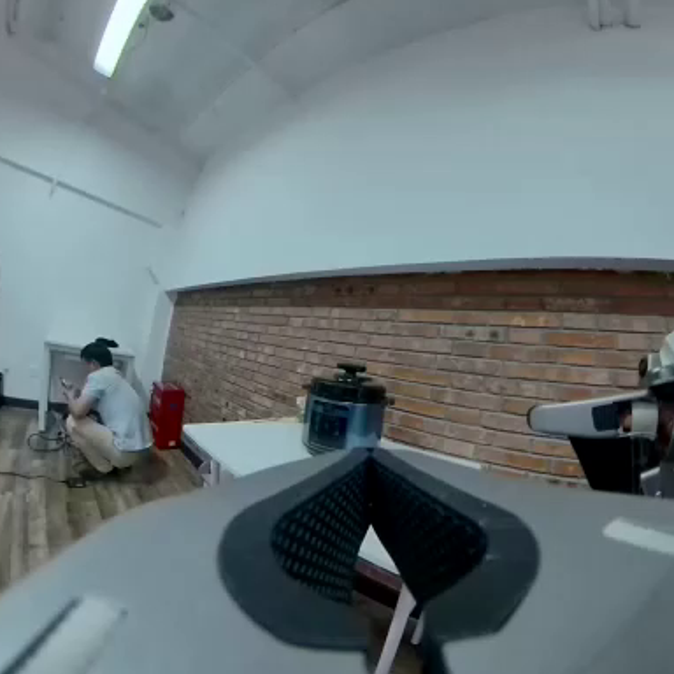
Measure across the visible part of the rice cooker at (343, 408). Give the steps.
Actual size ≈ 22.6 cm
Endpoints: (306, 406), (383, 412)
Size in the image = sqrt((383 - 306)^2 + (412 - 406)^2) = 77 px
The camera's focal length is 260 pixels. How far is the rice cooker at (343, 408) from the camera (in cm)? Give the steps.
Depth = focal length * actual size / size in the image = 260 * 22.6 / 77 = 76.3 cm
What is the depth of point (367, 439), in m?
0.724
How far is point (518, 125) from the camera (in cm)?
82.3
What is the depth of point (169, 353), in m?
2.327
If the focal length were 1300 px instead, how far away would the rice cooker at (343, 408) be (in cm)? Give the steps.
Depth = focal length * actual size / size in the image = 1300 * 22.6 / 77 = 381.6 cm
